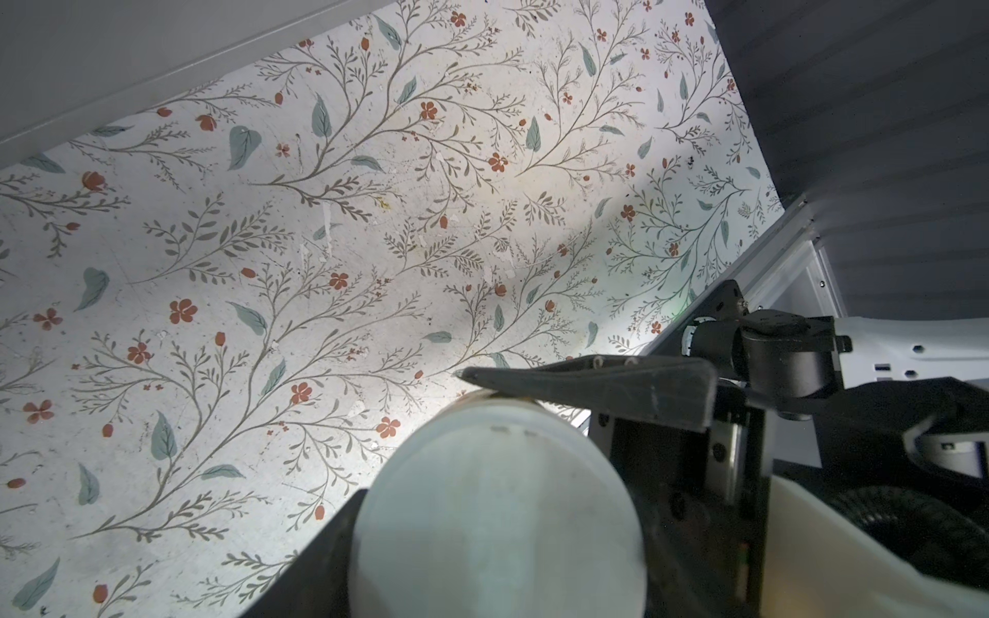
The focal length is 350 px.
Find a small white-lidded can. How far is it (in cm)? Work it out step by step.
Pixel: (497, 514)
Edge pixels: (360, 507), (634, 507)
Size in pixels = 634 - 360 = 274 px
Real size: about 6.5 cm
Distance from the camera = focal length * real size / size in pixels = 350 * 6.5 / 274 = 8.3 cm
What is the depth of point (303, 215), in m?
0.276
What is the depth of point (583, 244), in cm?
37.5
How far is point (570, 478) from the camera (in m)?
0.082
